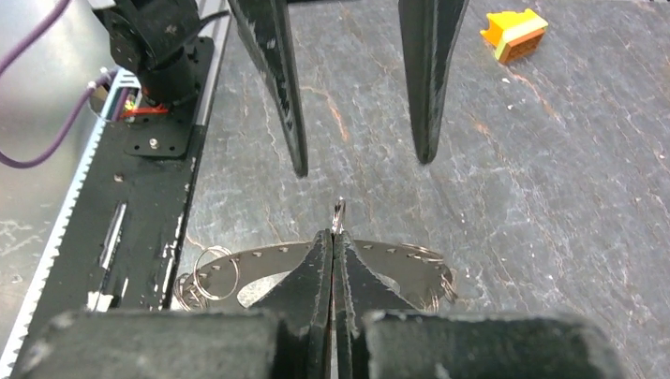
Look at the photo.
> Camera-wise, the spot at (0, 19) or the spot at (456, 222), which is closer?
spot at (456, 222)
> Judge whether the spot at (373, 120) lies more than 1200 mm away from the camera.
no
> More than 300 mm between the camera and the spot at (665, 143)?
yes
